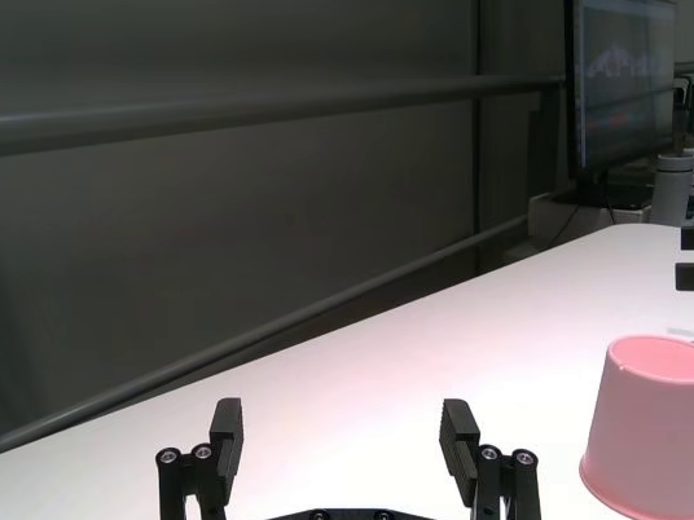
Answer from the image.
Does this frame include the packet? No
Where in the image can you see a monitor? (x=619, y=83)
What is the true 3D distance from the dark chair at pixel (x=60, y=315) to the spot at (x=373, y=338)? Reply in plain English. I can't tell, because I don't see any dark chair.
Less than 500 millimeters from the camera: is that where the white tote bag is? There isn't a white tote bag in this view.
